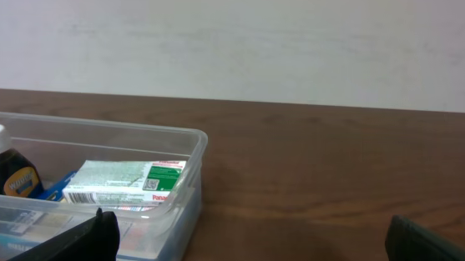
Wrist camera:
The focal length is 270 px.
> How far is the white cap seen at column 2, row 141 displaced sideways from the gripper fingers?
left 23.9 cm
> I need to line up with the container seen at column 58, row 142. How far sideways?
left 23.5 cm
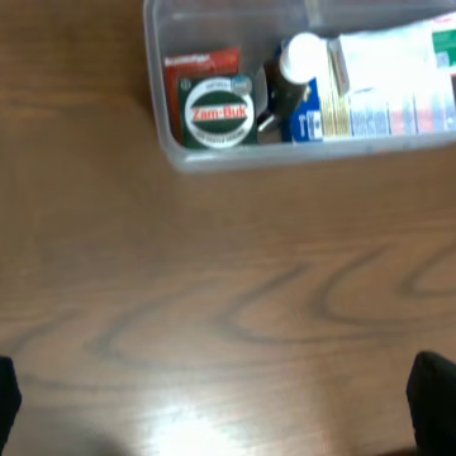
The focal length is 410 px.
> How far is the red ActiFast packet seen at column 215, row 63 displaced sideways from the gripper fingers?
right 1.0 cm
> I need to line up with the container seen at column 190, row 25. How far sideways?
left 1.1 cm
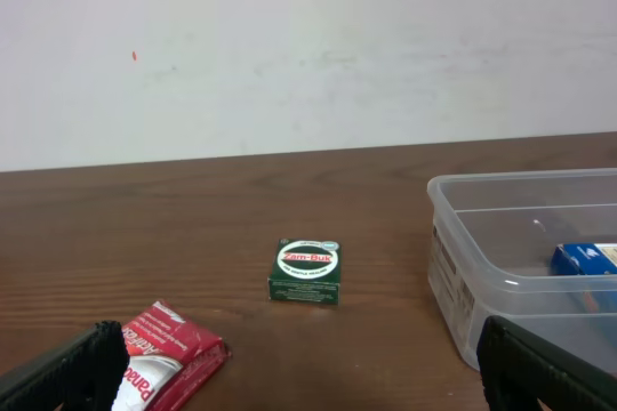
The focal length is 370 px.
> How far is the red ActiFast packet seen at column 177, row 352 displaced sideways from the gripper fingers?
left 7.7 cm
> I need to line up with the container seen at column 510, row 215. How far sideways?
right 19.1 cm
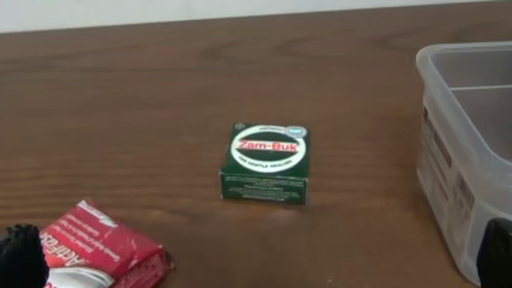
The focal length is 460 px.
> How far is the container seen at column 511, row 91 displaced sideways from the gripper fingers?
right 18.5 cm
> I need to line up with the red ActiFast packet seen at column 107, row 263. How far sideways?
left 7.7 cm
